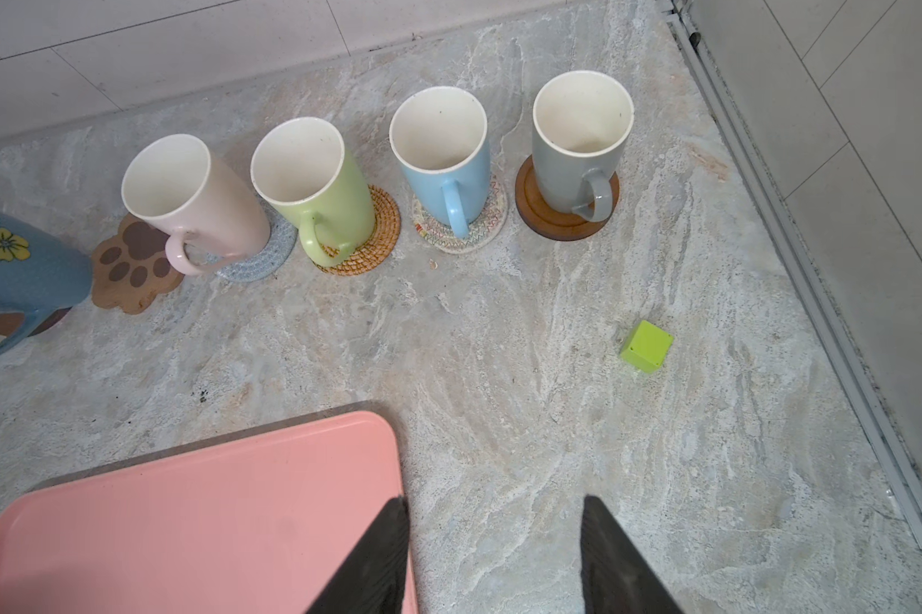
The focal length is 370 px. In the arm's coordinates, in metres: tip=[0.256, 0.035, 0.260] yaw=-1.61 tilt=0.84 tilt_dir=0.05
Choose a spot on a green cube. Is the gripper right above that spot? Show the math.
Green cube: pixel (647, 344)
Spot straight below the gripper: (519, 474)
Offset right in the image: about 0.114 m
Offset up in the image: about 0.099 m
Image right, in the arm's axes = (cos(yaw), sin(yaw)) = (cos(-1.61), sin(-1.61)) = (-0.039, -0.999)
Image up, in the arm's axes = (-sin(yaw), cos(yaw)) = (0.999, -0.039)
Move = offset right * image right + offset up * image up = 0.114 * (-0.039, -0.999) + 0.099 * (0.999, -0.039) = (0.094, -0.118) m
Goal = tip + move = (0.256, 0.035) + (0.094, -0.118) = (0.350, -0.083) m
Distance to move = sqrt(0.094^2 + (-0.118)^2) = 0.151 m
Lined up (within 0.02 m)? 0.151 >= 0.02, so no
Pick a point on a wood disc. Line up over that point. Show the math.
Wood disc: pixel (558, 226)
Spot straight below the gripper: (519, 474)
Offset right in the image: about 0.046 m
Offset up in the image: about 0.220 m
Image right, in the arm's axes = (cos(yaw), sin(yaw)) = (cos(-1.61), sin(-1.61)) = (-0.039, -0.999)
Image up, in the arm's axes = (-sin(yaw), cos(yaw)) = (0.999, -0.039)
Move = offset right * image right + offset up * image up = 0.046 * (-0.039, -0.999) + 0.220 * (0.999, -0.039) = (0.218, -0.055) m
Goal = tip + move = (0.256, 0.035) + (0.218, -0.055) = (0.474, -0.020) m
Distance to move = sqrt(0.218^2 + (-0.055)^2) = 0.225 m
Lined up already (within 0.02 m)? 0.225 >= 0.02, so no
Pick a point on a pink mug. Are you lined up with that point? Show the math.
Pink mug: pixel (169, 191)
Spot straight below the gripper: (519, 474)
Offset right in the image: about -0.328 m
Offset up in the image: about 0.234 m
Image right, in the arm's axes = (cos(yaw), sin(yaw)) = (cos(-1.61), sin(-1.61)) = (-0.039, -0.999)
Image up, in the arm's axes = (-sin(yaw), cos(yaw)) = (0.999, -0.039)
Move = offset right * image right + offset up * image up = -0.328 * (-0.039, -0.999) + 0.234 * (0.999, -0.039) = (0.247, 0.319) m
Goal = tip + move = (0.256, 0.035) + (0.247, 0.319) = (0.503, 0.354) m
Distance to move = sqrt(0.247^2 + 0.319^2) = 0.403 m
Lined up (within 0.02 m)? 0.403 >= 0.02, so no
